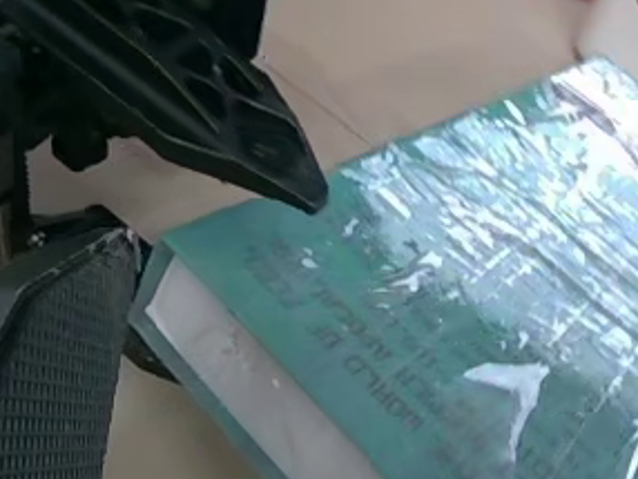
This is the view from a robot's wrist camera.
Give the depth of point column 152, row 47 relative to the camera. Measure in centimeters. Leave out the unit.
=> 19.2
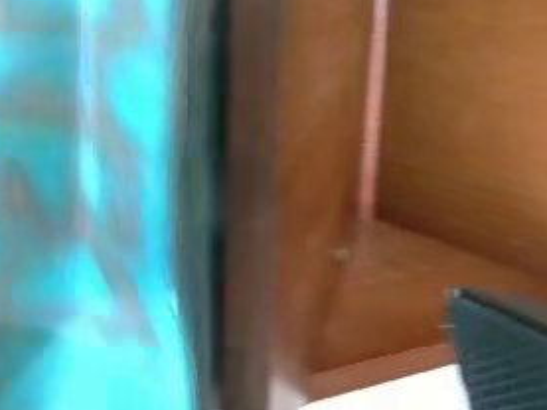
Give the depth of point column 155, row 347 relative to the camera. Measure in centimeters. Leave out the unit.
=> 9.1
